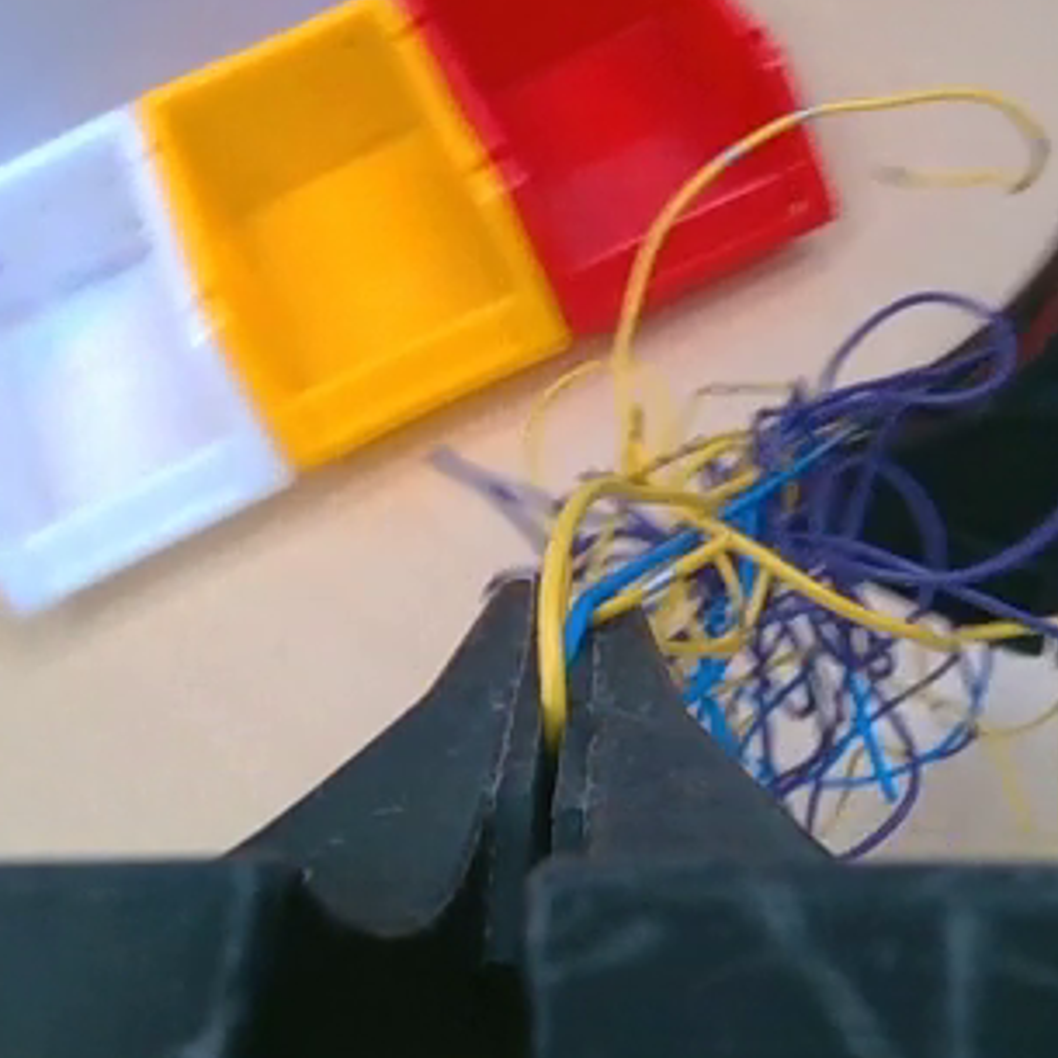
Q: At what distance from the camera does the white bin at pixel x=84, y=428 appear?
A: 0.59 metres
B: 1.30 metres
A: A
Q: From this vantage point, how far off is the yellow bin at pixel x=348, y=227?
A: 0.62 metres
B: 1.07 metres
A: A
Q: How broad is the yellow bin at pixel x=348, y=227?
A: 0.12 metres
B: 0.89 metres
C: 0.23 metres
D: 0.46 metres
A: A
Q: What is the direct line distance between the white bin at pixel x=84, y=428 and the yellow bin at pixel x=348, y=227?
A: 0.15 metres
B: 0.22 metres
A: A
